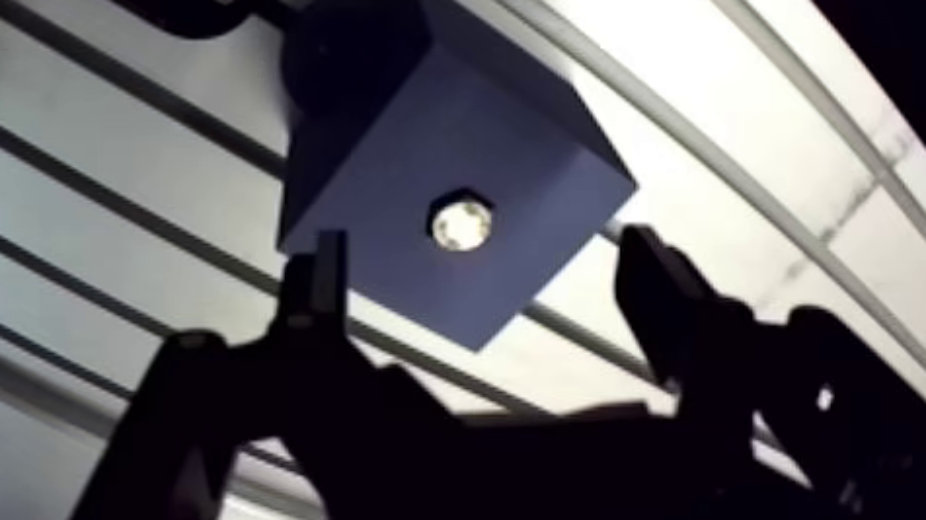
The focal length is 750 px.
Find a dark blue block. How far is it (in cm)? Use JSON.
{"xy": [439, 117], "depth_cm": 18.9}
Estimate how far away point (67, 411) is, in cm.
33.8
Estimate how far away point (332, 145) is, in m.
0.211
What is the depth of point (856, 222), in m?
0.295
